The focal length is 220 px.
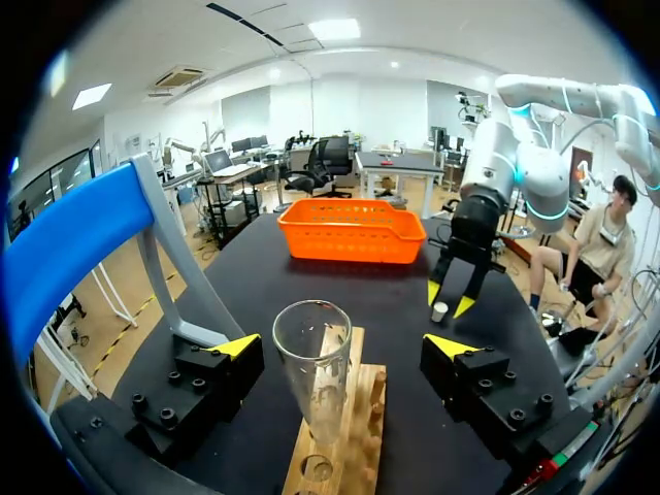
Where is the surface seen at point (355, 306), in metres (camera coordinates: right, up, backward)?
(0.024, -0.078, -0.345)

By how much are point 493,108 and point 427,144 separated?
2.21 metres

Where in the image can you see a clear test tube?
(311, 372)

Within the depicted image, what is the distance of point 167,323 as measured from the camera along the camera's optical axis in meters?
0.29

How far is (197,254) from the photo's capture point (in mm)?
1995

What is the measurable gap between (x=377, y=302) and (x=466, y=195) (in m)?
0.23

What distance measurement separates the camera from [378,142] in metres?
4.47

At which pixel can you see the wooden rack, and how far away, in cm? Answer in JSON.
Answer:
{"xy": [350, 434], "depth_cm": 16.3}

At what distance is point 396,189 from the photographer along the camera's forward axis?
3.28 m

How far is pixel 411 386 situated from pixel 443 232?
457mm

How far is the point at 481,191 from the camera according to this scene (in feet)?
0.89

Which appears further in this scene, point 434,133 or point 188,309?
point 434,133

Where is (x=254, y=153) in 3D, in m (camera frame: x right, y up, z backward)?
(-2.076, 2.531, -4.565)

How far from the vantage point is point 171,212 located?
0.17 m

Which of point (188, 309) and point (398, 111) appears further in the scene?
point (398, 111)

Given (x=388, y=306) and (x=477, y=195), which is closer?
(x=477, y=195)

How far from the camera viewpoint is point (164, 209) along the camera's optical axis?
6.17 inches

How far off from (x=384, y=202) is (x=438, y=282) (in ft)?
0.85

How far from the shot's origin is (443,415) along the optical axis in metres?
0.18
